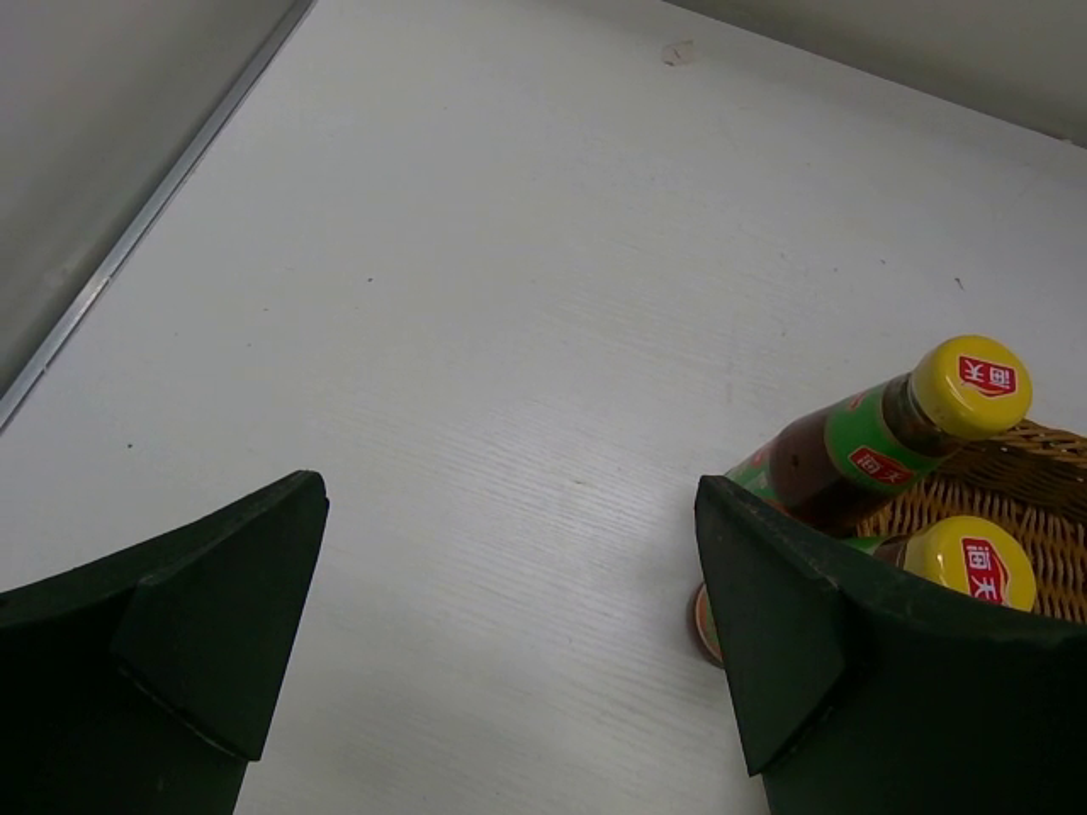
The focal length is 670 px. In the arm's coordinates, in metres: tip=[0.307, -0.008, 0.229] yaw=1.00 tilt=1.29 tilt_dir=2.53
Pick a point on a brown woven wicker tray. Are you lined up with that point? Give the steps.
Brown woven wicker tray: at (1021, 479)
Where the gripper would land if it went straight down: (467, 609)
Offset right in the picture ≈ 0.308 m
Offset up in the picture ≈ 0.072 m
Picture right, in the arm's axes = (cos(yaw), sin(yaw)) = (cos(1.00), sin(1.00)) = (0.540, 0.841)
Picture up, in the arm's axes = (-sin(yaw), cos(yaw)) = (-0.841, 0.540)
Move = offset right × picture right + offset up × picture up = 0.308 × (0.540, 0.841) + 0.072 × (-0.841, 0.540) = (0.106, 0.298) m
Target = tip + move = (0.307, -0.008) + (0.106, 0.298) = (0.413, 0.290) m
Length of the move = √(0.106² + 0.298²) = 0.316 m
Lined up (within 0.02 m)? 0.316 ≥ 0.02, so no
